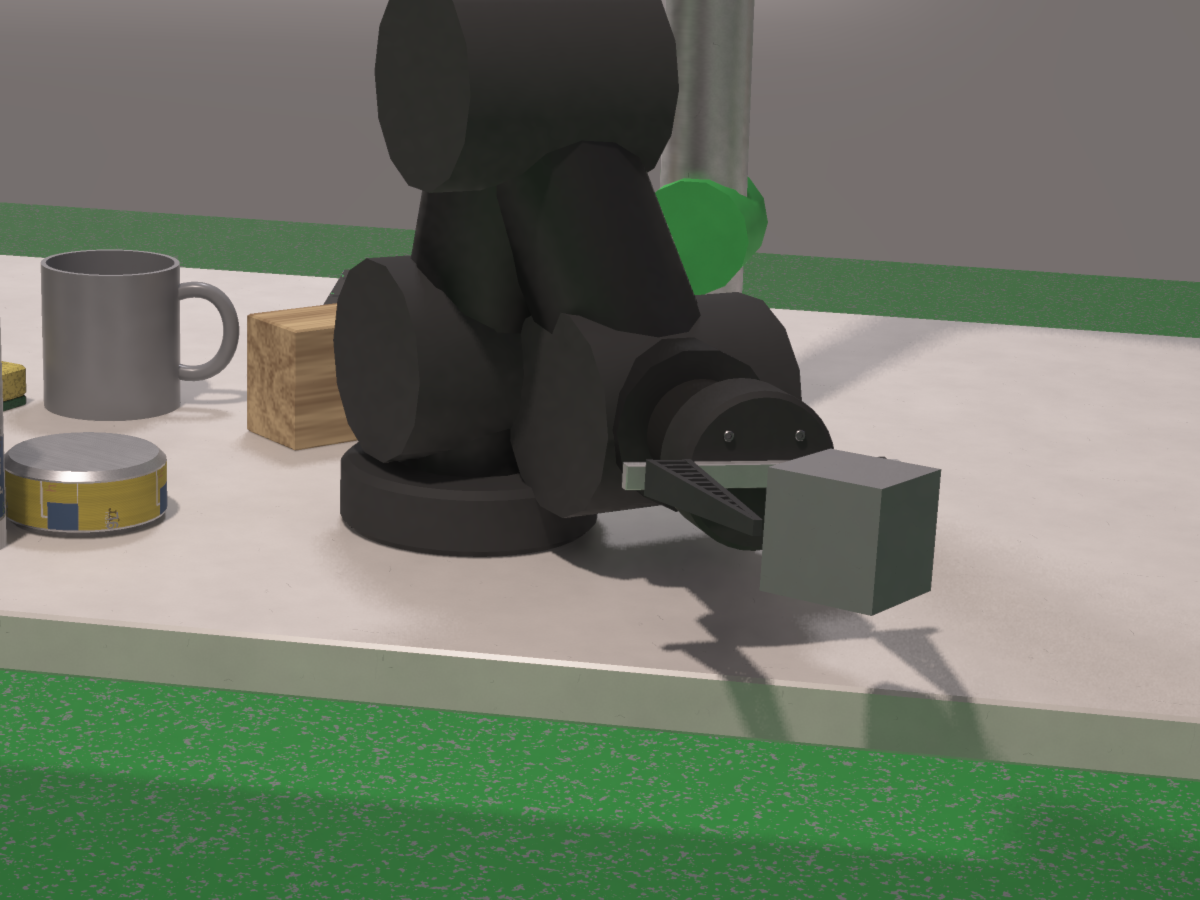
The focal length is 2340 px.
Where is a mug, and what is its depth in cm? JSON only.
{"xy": [121, 334], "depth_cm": 140.4}
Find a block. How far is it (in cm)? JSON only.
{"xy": [849, 530], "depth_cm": 92.0}
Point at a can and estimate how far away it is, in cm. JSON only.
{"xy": [85, 484], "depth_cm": 118.5}
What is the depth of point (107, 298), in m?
1.396
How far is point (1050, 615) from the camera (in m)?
1.141
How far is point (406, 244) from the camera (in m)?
5.645
